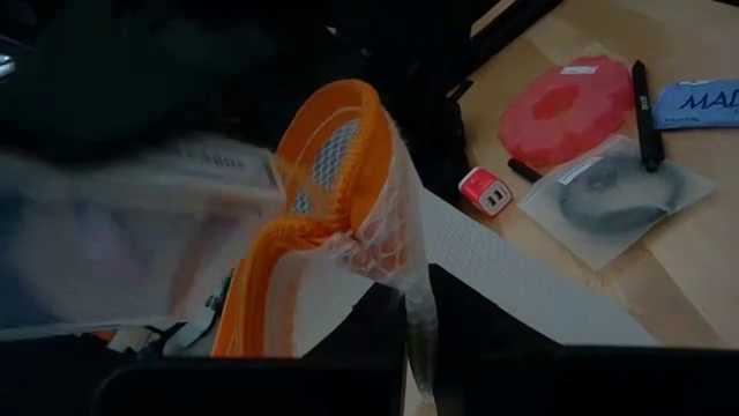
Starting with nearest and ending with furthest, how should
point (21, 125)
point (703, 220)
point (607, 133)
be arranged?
point (21, 125) → point (703, 220) → point (607, 133)

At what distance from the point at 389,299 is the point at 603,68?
0.375 metres

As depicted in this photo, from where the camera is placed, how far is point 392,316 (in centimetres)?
6.9

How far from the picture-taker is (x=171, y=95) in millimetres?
80

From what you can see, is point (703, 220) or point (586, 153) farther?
point (586, 153)

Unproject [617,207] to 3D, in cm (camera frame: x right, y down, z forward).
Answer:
(17.9, -0.3, 27.0)

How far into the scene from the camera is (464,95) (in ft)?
1.863

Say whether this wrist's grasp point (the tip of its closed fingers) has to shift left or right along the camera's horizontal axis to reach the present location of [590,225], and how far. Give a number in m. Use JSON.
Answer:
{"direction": "right", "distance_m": 0.153}

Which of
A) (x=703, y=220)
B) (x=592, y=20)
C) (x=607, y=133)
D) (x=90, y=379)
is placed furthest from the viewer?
(x=90, y=379)

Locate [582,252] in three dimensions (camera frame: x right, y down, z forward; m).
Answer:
(0.156, 0.031, 0.275)

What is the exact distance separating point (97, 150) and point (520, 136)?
370 millimetres

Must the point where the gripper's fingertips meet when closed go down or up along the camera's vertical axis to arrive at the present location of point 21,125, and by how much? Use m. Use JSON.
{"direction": "up", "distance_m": 0.034}

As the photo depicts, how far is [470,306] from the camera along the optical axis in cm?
7.2

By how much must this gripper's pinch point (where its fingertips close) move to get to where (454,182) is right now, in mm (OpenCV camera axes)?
(78, -50, 290)

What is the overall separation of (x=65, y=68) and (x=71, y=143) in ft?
0.055

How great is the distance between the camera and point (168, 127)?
0.080m

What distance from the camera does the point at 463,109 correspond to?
54.4 centimetres

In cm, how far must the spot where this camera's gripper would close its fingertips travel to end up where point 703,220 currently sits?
23.2

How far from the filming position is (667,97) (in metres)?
0.294

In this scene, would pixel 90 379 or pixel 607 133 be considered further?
pixel 90 379

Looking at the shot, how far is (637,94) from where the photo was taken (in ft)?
1.031

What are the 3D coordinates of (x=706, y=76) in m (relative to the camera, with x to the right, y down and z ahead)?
(0.264, -0.106, 0.292)

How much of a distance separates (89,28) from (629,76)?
39.5cm

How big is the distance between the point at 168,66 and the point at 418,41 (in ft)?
1.926

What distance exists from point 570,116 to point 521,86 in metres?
0.149

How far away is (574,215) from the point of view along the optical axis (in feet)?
0.954

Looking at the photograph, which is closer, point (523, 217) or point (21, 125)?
point (21, 125)
